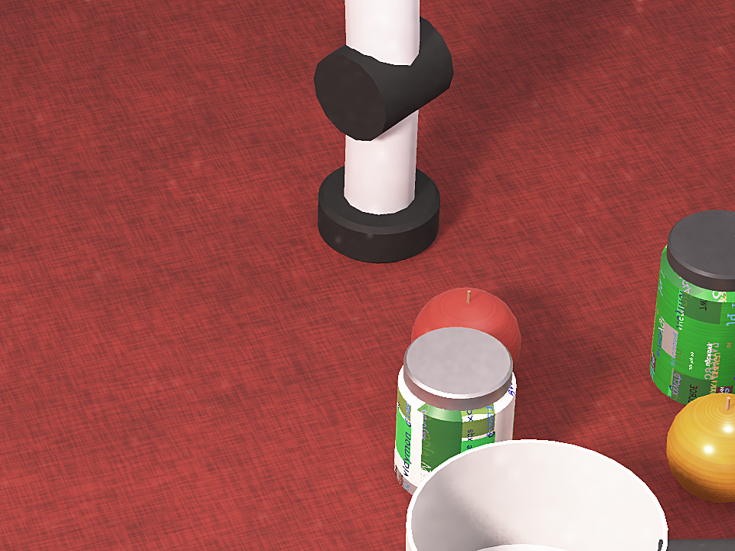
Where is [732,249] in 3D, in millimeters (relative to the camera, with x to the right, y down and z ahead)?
(256, -18, 2408)

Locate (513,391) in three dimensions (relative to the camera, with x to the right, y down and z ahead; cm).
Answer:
(10.0, 7.9, 234.4)

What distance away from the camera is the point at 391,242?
2.568m

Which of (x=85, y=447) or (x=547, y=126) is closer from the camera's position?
(x=85, y=447)

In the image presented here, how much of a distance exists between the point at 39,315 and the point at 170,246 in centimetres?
12.5

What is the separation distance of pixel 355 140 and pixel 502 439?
0.303 meters

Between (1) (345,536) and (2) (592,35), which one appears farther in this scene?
(2) (592,35)

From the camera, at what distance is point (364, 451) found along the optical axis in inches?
95.30

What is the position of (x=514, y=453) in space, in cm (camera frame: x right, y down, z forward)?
(9.8, 11.9, 229.5)

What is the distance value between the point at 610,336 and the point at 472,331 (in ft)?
0.640

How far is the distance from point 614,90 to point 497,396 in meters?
0.510

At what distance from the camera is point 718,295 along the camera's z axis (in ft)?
7.856

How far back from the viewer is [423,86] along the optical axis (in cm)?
251.0

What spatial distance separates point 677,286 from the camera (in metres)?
2.406

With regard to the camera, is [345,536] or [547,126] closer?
[345,536]

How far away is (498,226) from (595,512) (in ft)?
1.229

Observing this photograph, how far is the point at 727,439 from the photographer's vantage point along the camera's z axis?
2344 mm

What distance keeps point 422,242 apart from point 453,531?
335mm

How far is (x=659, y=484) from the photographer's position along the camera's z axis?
2.402 m

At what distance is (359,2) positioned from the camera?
97.03 inches

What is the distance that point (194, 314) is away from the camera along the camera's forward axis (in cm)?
253.3
